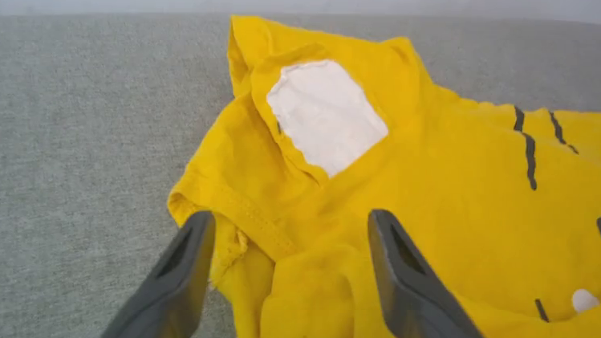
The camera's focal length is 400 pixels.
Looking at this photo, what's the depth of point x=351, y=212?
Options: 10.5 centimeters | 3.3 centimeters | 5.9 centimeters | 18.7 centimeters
18.7 centimeters
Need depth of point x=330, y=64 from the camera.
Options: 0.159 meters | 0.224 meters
0.224 meters
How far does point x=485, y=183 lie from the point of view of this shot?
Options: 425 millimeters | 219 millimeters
219 millimeters
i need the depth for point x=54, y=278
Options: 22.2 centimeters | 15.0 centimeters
15.0 centimeters
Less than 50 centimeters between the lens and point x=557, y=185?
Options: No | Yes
Yes
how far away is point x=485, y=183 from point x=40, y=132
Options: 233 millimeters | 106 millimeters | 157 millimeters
233 millimeters
